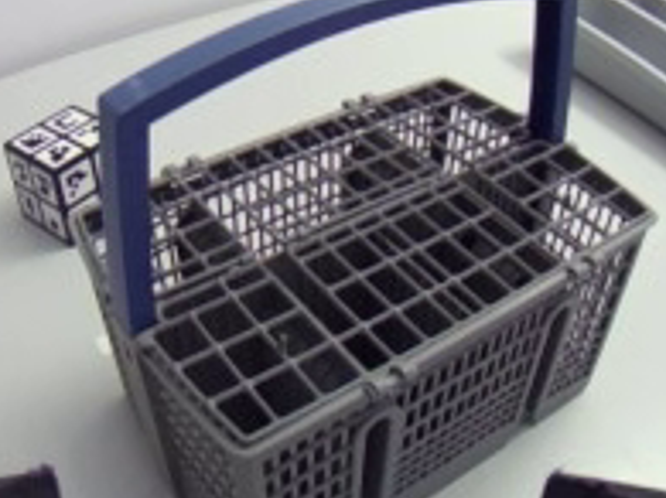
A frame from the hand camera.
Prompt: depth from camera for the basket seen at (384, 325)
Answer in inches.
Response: 10.8 inches

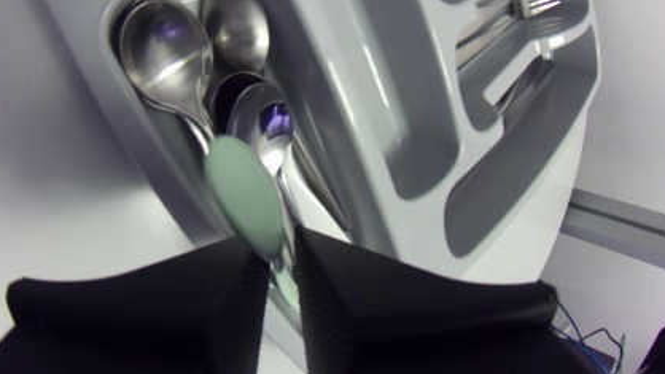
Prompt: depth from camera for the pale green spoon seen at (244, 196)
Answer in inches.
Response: 3.2 inches

